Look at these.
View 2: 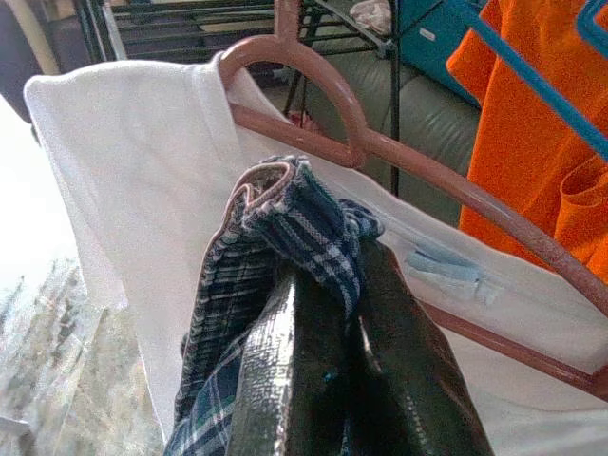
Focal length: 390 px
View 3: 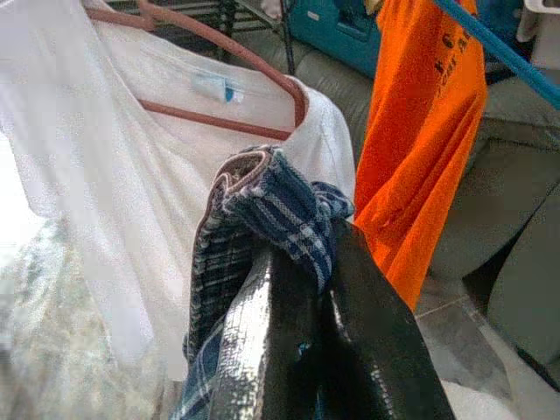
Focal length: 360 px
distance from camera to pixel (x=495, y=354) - 33.5 inches
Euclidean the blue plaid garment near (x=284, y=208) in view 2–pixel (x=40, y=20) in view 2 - 59.3 inches
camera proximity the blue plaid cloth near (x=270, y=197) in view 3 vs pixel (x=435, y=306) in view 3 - The blue plaid cloth near (x=270, y=197) in view 3
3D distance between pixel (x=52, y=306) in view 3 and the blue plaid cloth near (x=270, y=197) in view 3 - 40.8 inches
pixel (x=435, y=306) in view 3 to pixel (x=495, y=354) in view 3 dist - 6.6 inches
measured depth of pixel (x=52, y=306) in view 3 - 35.0 inches
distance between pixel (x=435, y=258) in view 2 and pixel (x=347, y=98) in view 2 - 3.0 inches
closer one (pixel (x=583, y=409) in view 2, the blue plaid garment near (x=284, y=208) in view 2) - The blue plaid garment near (x=284, y=208) in view 2
